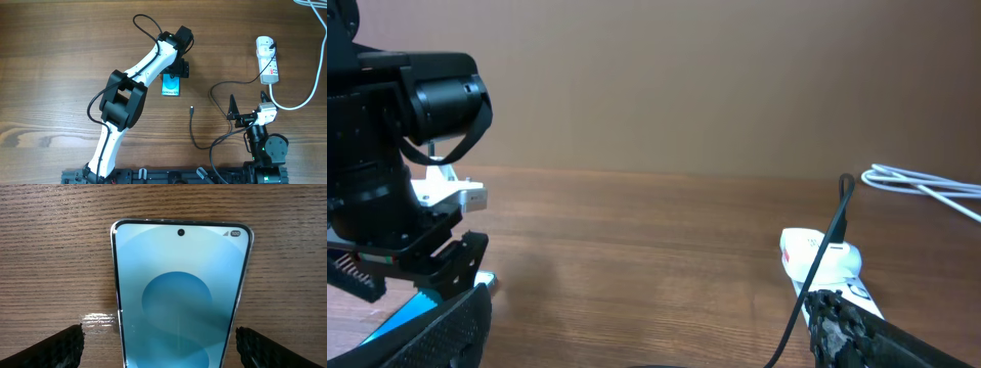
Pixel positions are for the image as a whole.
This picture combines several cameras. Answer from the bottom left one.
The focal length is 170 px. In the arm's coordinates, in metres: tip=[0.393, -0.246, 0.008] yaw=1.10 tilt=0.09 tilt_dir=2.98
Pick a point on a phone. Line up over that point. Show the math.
Phone: pixel (182, 286)
Where the gripper would land: (162, 322)
Offset right in the picture ≈ 0.011 m
Offset up in the picture ≈ 0.026 m
Picture right, in the arm's axes = (cos(yaw), sin(yaw)) = (cos(1.10), sin(1.10)) = (0.454, 0.891)
Picture up, in the arm's axes = (-sin(yaw), cos(yaw)) = (-0.891, 0.454)
Move = offset right · picture right + offset up · picture up = 0.011 · (0.454, 0.891) + 0.026 · (-0.891, 0.454) = (-0.018, 0.022) m
New position = tip + move = (0.393, -0.246) + (-0.018, 0.022) = (0.375, -0.224) m
Distance to move = √((-0.018)² + 0.022²) = 0.028 m
Lined up already (within 0.02 m)? 0.028 ≥ 0.02, so no
